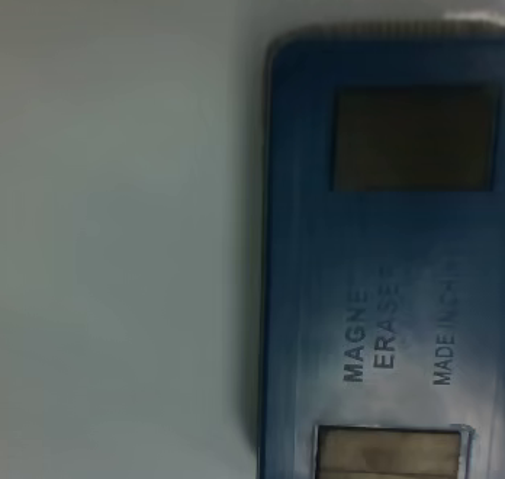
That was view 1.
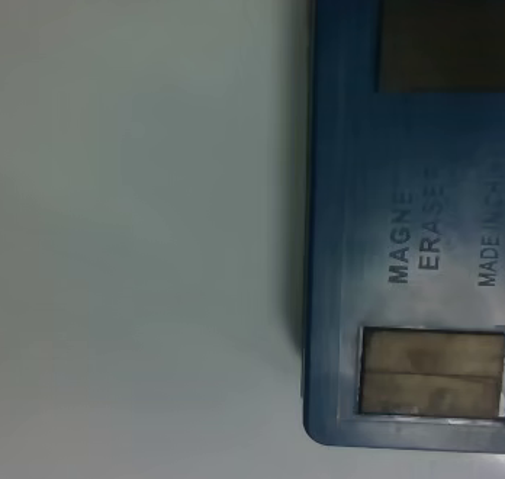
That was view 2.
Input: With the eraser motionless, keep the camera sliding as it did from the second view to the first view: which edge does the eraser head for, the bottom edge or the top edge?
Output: the bottom edge
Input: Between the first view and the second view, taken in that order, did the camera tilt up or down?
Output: down
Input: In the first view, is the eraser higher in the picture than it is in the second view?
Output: no
